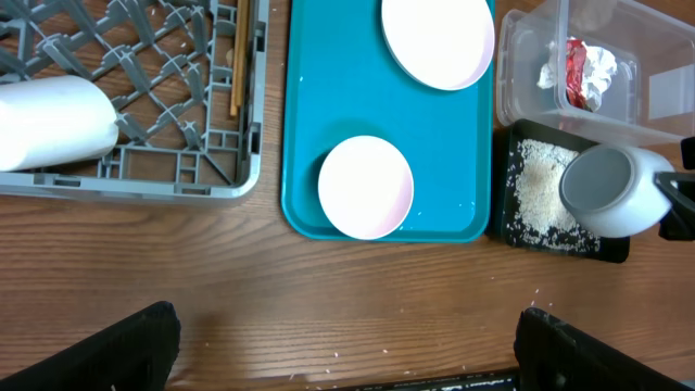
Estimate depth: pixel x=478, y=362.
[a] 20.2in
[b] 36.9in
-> [a]
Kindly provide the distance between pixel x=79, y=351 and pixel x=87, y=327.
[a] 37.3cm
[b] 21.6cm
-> [a]
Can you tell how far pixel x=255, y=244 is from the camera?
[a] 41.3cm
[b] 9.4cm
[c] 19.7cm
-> [a]
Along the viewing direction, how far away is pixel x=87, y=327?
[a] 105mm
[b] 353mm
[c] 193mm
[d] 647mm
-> [b]
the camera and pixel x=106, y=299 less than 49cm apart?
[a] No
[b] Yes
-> [b]
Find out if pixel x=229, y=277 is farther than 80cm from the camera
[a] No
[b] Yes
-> [a]
